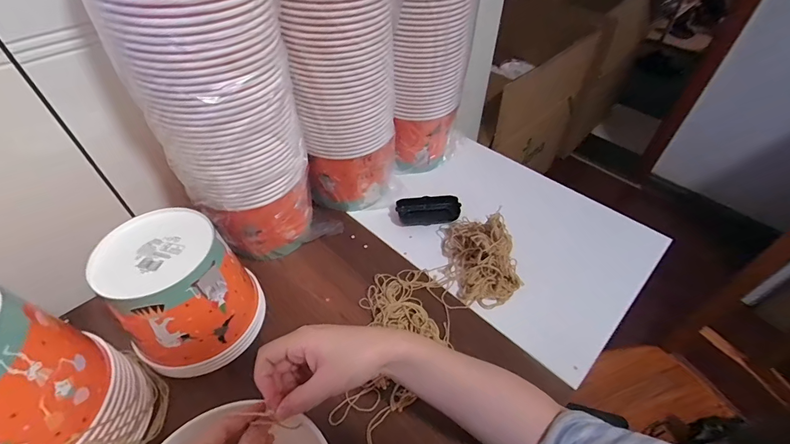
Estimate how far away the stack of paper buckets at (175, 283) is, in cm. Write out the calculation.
Endpoints: (129, 219), (229, 363)
Physical span ≈ 22.1 cm
Span in the image = √((229 − 129)² + (363 − 219)²) = 175 px
Focal length ≈ 370 px
Depth = focal length × physical span / span in the image = 370 × 22.1 / 175 = 46.7 cm
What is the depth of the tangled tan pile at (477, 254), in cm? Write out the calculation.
Endpoints: (468, 220), (489, 308)
Physical span ≈ 13.8 cm
Span in the image = √((489 − 468)² + (308 − 220)²) = 90 px
Depth = focal length × physical span / span in the image = 370 × 13.8 / 90 = 56.7 cm
